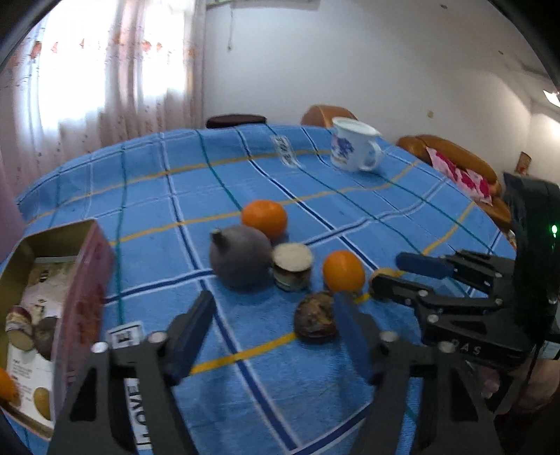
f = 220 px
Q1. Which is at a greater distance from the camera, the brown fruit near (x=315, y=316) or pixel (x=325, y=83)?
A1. pixel (x=325, y=83)

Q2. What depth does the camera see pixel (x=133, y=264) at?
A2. Close to 177 millimeters.

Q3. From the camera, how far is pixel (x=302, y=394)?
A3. Estimated at 106 millimeters.

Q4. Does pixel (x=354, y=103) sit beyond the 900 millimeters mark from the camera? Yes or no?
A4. yes

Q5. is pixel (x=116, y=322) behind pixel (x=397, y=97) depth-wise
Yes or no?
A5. no

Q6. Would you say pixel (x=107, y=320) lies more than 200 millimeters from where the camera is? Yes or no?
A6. no

